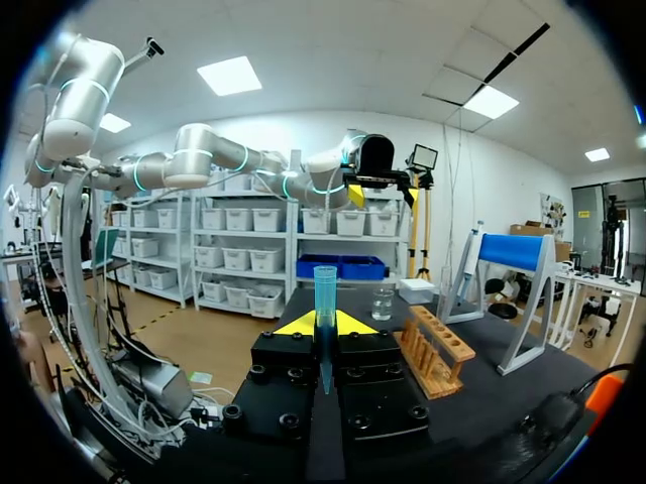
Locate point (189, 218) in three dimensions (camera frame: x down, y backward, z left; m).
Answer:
(-0.221, -2.346, 1.793)

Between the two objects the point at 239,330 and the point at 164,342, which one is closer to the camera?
the point at 164,342

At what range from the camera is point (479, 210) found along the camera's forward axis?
252.3 centimetres

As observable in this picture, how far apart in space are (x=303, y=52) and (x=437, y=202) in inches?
93.38

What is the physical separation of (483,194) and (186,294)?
4349mm

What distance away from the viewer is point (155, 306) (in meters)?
1.917

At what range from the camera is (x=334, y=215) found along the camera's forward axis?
2.051 m

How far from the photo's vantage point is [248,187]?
6.955ft

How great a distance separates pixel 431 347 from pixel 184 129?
77.8 centimetres

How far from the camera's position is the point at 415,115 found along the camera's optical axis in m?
2.445

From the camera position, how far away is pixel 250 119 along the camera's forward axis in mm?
2573

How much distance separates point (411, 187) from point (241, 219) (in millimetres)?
2032

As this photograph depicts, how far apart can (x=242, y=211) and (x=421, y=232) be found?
6.901 feet

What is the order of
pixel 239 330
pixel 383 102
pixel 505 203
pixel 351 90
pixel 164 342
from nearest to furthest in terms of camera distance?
pixel 164 342 → pixel 239 330 → pixel 351 90 → pixel 383 102 → pixel 505 203

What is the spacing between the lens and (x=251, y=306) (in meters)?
1.949

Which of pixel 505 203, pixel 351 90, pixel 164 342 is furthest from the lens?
pixel 505 203

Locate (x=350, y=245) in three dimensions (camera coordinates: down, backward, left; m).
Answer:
(0.124, -2.580, -0.284)

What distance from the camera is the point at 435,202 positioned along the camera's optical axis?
2.522 m

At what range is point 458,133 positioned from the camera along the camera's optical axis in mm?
2511

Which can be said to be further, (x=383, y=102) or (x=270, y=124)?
(x=270, y=124)

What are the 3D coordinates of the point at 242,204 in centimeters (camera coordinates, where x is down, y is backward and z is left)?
(-39.2, -251.7, 106.4)

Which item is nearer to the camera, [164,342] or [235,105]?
[164,342]

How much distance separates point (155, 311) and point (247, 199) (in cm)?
183.2
